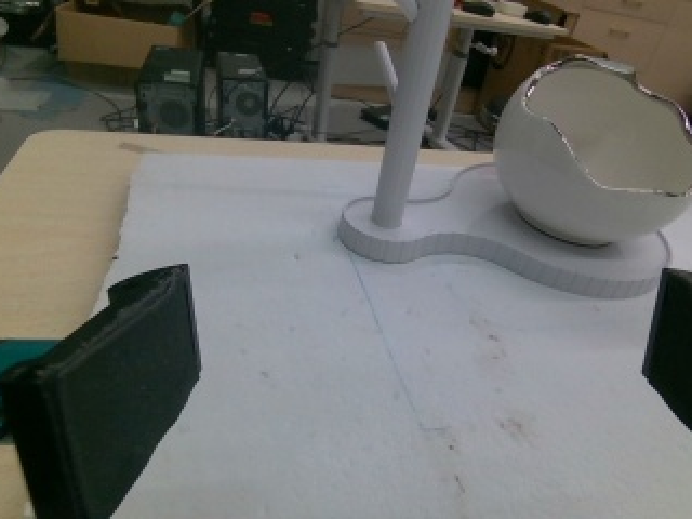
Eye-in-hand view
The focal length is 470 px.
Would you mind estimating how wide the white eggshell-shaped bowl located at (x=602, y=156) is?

0.126 m

